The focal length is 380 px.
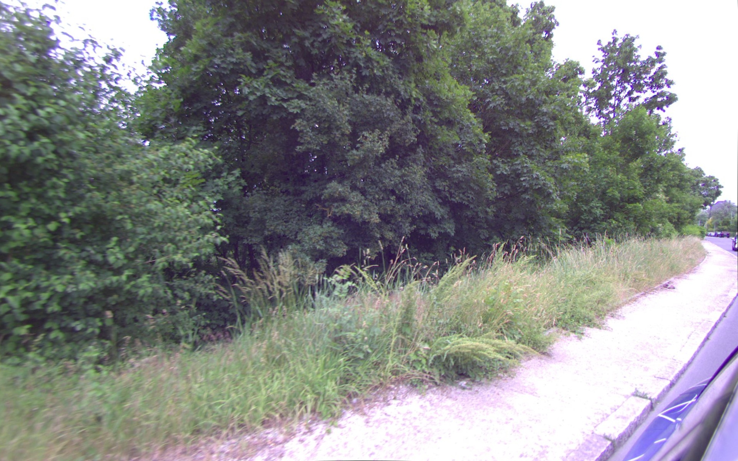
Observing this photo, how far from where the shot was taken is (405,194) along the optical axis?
25.3ft

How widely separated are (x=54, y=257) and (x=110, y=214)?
0.54m

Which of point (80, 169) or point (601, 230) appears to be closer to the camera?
point (80, 169)

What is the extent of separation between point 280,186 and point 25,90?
549 cm

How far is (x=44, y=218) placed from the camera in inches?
128

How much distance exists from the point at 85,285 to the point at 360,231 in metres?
5.09

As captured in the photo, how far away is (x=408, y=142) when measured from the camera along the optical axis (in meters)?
7.38

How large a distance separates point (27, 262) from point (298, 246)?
169 inches

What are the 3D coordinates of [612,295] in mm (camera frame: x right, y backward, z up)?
(4310, -6623, -1164)

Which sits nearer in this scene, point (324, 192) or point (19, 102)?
point (19, 102)

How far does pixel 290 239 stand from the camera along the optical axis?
7.94 meters

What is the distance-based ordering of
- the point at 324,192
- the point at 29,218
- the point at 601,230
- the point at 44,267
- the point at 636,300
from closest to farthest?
the point at 29,218 → the point at 44,267 → the point at 324,192 → the point at 636,300 → the point at 601,230

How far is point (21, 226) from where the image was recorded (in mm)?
2880

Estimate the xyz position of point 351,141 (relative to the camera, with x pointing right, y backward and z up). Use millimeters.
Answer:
(-206, -6552, 1399)

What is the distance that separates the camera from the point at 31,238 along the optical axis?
10.2ft

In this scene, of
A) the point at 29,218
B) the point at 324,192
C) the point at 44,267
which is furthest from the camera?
the point at 324,192

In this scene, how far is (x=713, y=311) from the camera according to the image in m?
6.71

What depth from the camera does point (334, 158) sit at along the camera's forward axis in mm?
6808

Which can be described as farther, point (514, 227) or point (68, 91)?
point (514, 227)

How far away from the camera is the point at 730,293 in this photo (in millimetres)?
8747

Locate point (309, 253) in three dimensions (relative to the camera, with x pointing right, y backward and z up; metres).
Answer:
(-1.04, -7.25, -0.50)

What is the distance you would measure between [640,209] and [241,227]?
60.6ft

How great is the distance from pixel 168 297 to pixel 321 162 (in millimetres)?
4510
